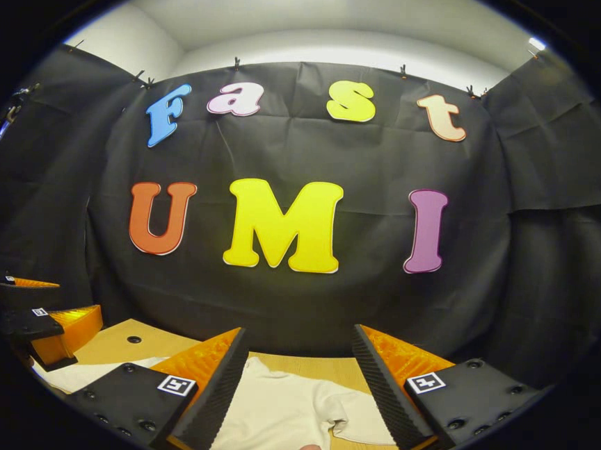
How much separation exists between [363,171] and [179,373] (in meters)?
0.740

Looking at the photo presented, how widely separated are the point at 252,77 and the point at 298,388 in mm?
1272

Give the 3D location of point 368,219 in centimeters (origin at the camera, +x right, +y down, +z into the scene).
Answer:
(21.5, -1.9, 68.4)

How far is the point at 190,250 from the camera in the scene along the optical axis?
678mm

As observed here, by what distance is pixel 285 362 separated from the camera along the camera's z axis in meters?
0.595

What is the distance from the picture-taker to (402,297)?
667 millimetres

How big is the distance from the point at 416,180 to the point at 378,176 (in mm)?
147

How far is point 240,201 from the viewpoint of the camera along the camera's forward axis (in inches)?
27.25

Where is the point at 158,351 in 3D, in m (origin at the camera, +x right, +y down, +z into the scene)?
(-0.452, 0.452, 0.487)

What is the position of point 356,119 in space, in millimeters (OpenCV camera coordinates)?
(209, -451, 731)

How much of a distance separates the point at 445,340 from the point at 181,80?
175.0cm

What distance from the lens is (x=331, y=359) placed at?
25.21 inches

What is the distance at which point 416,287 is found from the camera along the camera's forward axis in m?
0.667

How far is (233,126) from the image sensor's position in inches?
28.14

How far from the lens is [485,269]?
0.647 meters

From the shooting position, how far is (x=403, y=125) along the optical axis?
2.374ft

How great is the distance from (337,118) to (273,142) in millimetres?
264

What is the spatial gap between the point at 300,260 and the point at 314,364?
40.5cm
